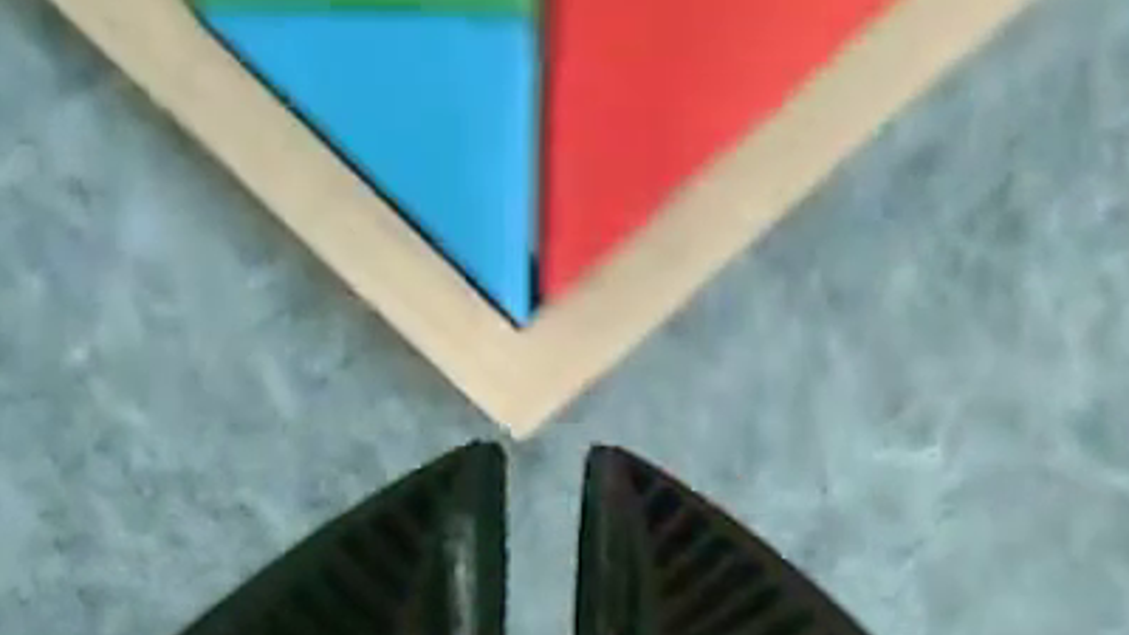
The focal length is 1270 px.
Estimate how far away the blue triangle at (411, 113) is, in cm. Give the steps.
Real span: about 2.3 cm
Edges: (359, 168), (507, 14)
Span in the image = sqrt((507 - 359)^2 + (168 - 14)^2) = 214 px
Depth = focal length * real span / span in the image = 1270 * 2.3 / 214 = 13.6 cm
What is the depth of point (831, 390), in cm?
15.4
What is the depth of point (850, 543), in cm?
15.9
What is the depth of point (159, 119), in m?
0.14
